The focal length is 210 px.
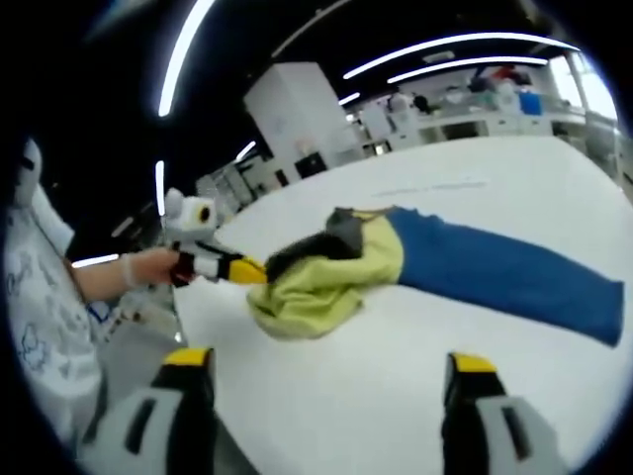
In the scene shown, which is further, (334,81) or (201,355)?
(334,81)

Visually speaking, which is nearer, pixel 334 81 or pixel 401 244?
pixel 401 244

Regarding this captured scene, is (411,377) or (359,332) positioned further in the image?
(359,332)

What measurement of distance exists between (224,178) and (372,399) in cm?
606.3

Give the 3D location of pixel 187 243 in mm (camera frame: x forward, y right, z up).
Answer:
(253, -200, 15)

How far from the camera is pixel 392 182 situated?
58.1cm

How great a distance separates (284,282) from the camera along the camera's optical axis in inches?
10.60

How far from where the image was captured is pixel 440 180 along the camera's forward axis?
44.1 centimetres

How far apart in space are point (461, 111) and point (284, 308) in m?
4.407

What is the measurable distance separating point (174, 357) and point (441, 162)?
743 mm

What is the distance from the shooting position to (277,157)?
10.542ft

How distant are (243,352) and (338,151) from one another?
2.994 m

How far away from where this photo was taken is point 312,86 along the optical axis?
8.088 ft

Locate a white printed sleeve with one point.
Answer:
[45, 307]

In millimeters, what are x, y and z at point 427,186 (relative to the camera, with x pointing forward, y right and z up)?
(444, 249, 166)

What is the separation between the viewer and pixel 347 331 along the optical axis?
22.4cm

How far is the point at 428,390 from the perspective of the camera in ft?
0.419

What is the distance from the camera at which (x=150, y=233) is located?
4086 mm
